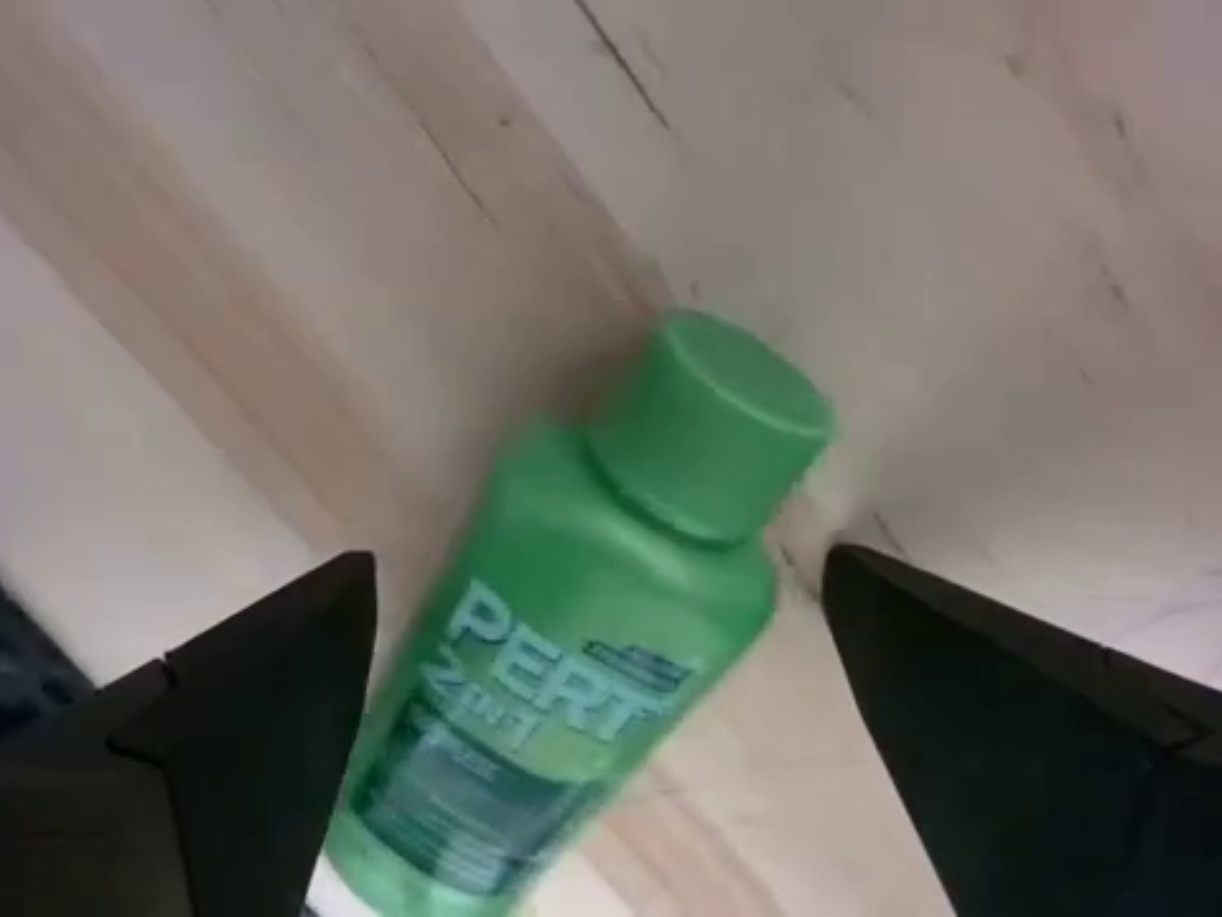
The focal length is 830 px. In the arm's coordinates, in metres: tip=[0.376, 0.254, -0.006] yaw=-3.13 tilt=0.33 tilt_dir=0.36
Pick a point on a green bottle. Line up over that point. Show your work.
Green bottle: at (566, 676)
Going straight down, the gripper lands at: (627, 592)
Gap right in the picture ~ -0.002 m
Gap up in the picture ~ 0.005 m (as if seen from straight overhead; perspective puts the point's pixel below the landing spot)
Picture right, in the arm's axes = (cos(yaw), sin(yaw)) = (cos(-3.13), sin(-3.13)) = (-1.000, -0.012)
Picture up, in the arm's axes = (-sin(yaw), cos(yaw)) = (0.012, -1.000)
Move = gap right * picture right + gap up * picture up = -0.002 * (-1.000, -0.012) + 0.005 * (0.012, -1.000) = (0.002, -0.005) m
New position = tip + move = (0.376, 0.254) + (0.002, -0.005) = (0.378, 0.249) m
Length of the move = sqrt(0.002**2 + (-0.005)**2) = 0.005 m
Lined up to begin with (within 0.02 m)? 0.005 < 0.02, so yes
